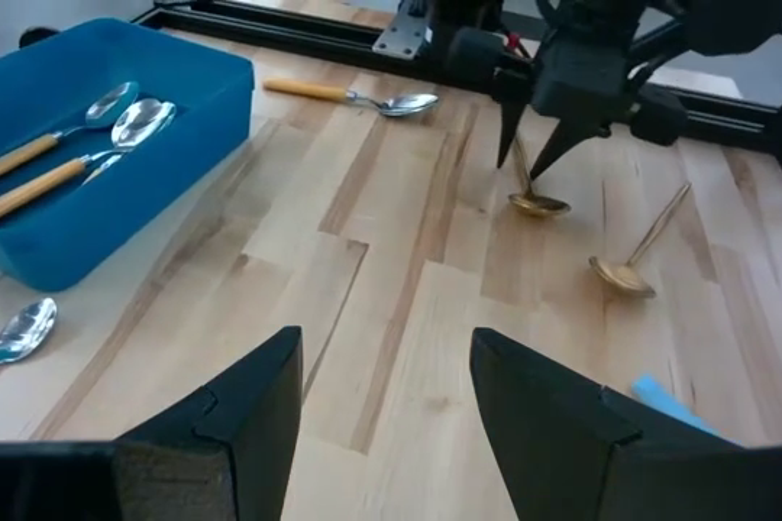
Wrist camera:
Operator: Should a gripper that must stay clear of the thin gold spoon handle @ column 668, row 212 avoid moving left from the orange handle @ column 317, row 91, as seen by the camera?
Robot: no
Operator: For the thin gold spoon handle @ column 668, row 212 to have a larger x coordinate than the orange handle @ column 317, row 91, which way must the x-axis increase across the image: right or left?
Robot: right
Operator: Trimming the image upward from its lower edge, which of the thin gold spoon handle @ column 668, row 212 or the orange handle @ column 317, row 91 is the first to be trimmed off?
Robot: the thin gold spoon handle
